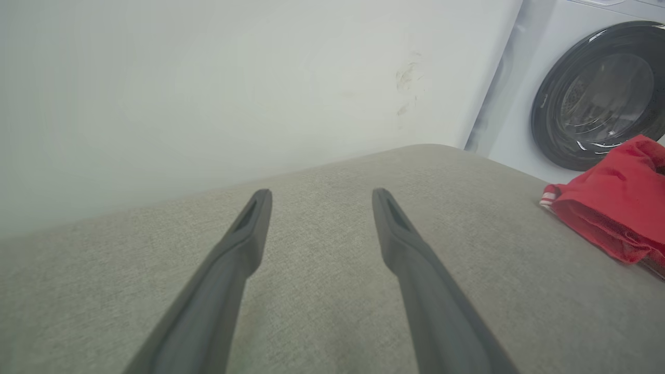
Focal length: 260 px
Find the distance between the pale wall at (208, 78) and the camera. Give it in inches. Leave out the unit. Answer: 15.7
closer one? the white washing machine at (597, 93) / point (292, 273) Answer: point (292, 273)
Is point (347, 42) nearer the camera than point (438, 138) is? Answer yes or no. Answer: yes
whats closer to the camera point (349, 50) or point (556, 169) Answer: point (349, 50)
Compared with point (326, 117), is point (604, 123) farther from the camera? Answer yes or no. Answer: yes
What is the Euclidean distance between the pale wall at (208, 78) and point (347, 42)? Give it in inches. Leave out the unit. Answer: 11.3
